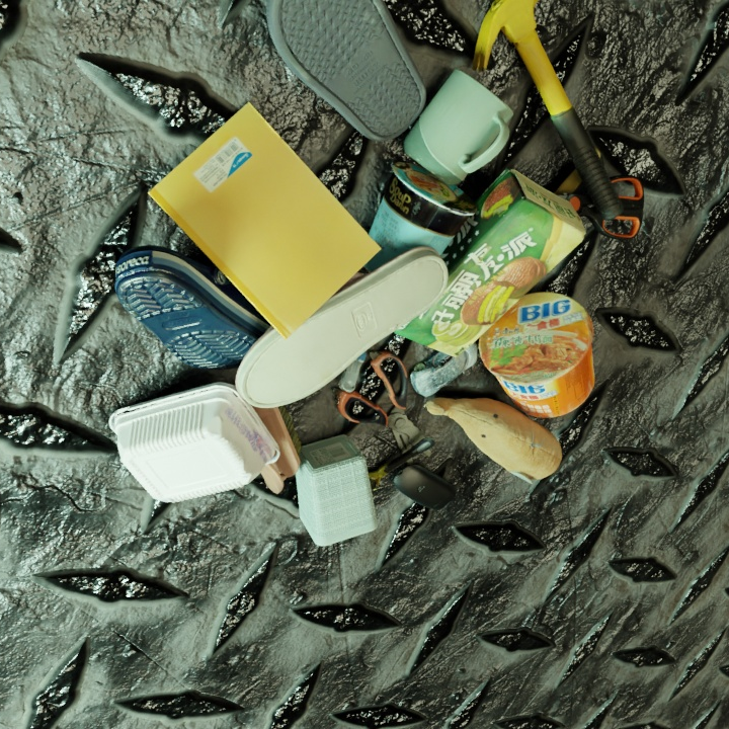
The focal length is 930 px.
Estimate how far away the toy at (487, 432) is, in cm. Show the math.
Opposite edges: (436, 397), (553, 472)
Real span across the line of sight: about 19.3 cm
Apparent span = sqrt((553 - 436)^2 + (472 - 397)^2) = 139 px
Distance = focal length * real span / apparent span = 930 * 19.3 / 139 = 129.1 cm
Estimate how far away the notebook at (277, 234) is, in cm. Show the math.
Opposite edges: (196, 147), (331, 297)
Real span across the line of sight: about 21.0 cm
Apparent span = sqrt((331 - 196)^2 + (297 - 147)^2) = 202 px
Distance = focal length * real span / apparent span = 930 * 21.0 / 202 = 96.7 cm
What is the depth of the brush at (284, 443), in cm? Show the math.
Opposite edges: (271, 408), (279, 494)
Real span across the line of sight: about 10.7 cm
Apparent span = sqrt((279 - 271)^2 + (494 - 408)^2) = 86 px
Distance = focal length * real span / apparent span = 930 * 10.7 / 86 = 115.7 cm
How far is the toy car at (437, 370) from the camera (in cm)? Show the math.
Opposite edges: (412, 386), (477, 347)
Real span across the line of sight: about 10.2 cm
Apparent span = sqrt((477 - 412)^2 + (386 - 347)^2) = 76 px
Distance = focal length * real span / apparent span = 930 * 10.2 / 76 = 124.8 cm
